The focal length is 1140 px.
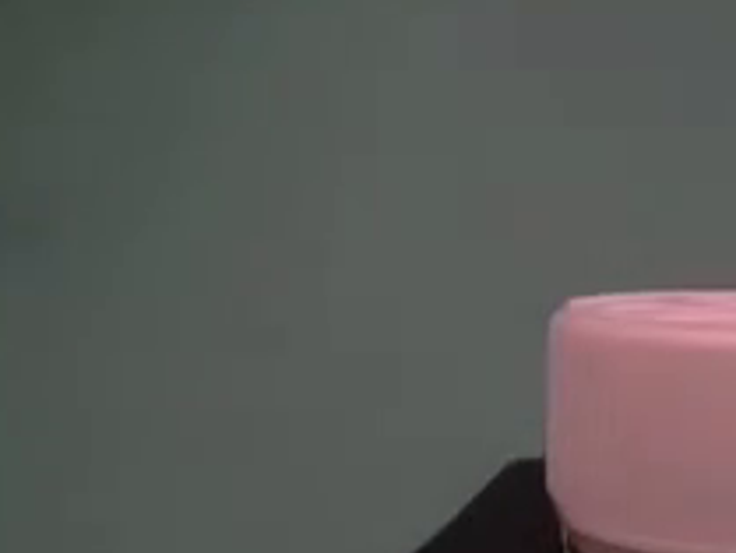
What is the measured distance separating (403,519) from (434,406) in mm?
21

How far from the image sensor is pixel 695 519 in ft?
0.27

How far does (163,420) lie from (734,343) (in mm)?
140

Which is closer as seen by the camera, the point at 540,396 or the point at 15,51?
the point at 540,396

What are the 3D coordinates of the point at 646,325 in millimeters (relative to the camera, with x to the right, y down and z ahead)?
(21, 4, 84)

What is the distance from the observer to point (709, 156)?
23.0 cm

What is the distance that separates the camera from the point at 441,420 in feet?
0.67

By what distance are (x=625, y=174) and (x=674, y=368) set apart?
0.500 ft

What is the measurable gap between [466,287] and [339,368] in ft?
0.09

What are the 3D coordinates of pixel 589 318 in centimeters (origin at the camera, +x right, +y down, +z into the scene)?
(1.7, 0.3, 8.8)

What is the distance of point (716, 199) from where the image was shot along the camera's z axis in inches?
8.87

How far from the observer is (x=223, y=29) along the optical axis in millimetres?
246

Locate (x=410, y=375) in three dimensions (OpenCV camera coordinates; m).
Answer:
(0.008, 0.018, 0.208)

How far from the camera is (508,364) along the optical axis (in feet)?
0.68

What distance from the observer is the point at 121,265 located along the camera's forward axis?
0.22 meters

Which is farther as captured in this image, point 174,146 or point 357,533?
point 174,146

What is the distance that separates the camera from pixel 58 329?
0.21m

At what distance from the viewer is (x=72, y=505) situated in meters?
0.20

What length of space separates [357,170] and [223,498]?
2.71 inches

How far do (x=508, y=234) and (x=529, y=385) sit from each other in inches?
1.26
